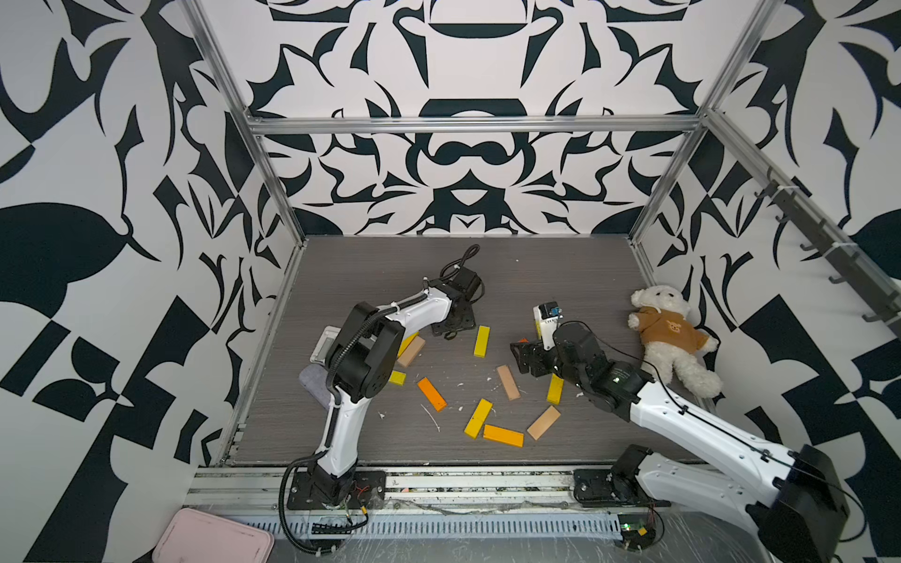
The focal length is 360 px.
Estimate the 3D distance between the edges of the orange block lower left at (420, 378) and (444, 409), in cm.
9.5
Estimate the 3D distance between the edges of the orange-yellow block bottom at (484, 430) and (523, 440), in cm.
9.3
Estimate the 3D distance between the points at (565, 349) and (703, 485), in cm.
27.9
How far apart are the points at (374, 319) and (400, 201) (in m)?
0.661
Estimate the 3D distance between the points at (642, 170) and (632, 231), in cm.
26.3
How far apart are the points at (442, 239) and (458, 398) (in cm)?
56.7
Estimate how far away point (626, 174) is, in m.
1.095
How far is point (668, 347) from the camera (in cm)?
90.1
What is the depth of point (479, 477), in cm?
78.0
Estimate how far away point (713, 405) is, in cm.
92.8
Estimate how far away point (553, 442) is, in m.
0.820
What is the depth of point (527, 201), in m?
1.169
